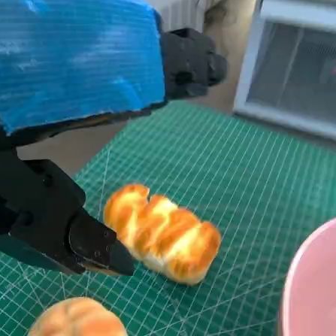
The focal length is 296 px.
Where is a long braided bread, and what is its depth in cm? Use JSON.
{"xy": [162, 233], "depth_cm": 26.2}
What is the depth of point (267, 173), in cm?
35.6
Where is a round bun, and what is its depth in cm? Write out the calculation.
Pixel: (76, 319)
Edge pixels: (38, 316), (117, 316)
Apparent span = 117 - 38 = 79 px
Real span: about 5.7 cm
Distance from the camera = focal length * real span / apparent span = 296 * 5.7 / 79 = 21.4 cm
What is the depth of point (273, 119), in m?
1.54
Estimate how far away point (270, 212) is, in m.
0.32
